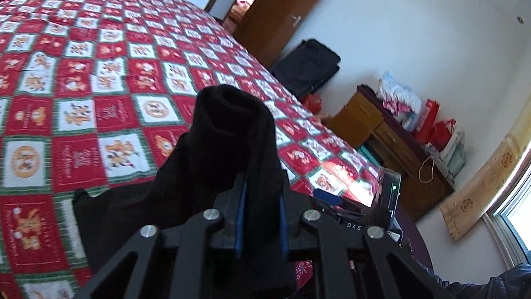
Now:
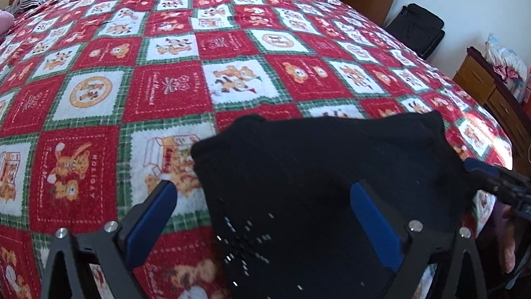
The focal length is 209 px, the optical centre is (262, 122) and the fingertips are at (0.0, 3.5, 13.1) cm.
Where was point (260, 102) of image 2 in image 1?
[137, 176]
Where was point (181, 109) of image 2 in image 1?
[88, 181]
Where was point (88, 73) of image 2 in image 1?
[19, 141]
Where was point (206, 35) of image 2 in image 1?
[101, 101]
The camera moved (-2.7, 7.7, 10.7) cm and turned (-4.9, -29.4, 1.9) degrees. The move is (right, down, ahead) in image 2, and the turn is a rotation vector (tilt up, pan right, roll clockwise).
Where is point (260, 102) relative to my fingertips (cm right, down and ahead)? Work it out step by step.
In image 1: (137, 176)
Lens distortion: too large to triangulate
Depth by eye ≈ 21.1 cm
Right of the camera = (x − centre x) × depth / focal length = (260 − 262) × 21.1 / 209 = -0.2 cm
Down from the camera = (y − centre y) × depth / focal length = (102 − 122) × 21.1 / 209 = -2.0 cm
From the fingertips = (right, down, depth) − fingertips = (-0.2, -2.0, 21.1) − (0.0, 3.5, 13.1) = (-0.2, -5.5, 8.0) cm
Would closing now pinch that exact spot? no
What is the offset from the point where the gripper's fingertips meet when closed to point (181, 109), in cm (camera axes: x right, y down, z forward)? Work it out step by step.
In image 1: (88, 181)
Lens distortion: too large to triangulate
Depth by eye ≈ 18.5 cm
Right of the camera ≈ -7.5 cm
Down from the camera ≈ -1.3 cm
From the fingertips = (right, down, depth) − fingertips = (-7.5, -1.3, 18.5) − (0.0, 3.5, 13.1) = (-7.5, -4.8, 5.4) cm
Would closing now pinch that exact spot? no
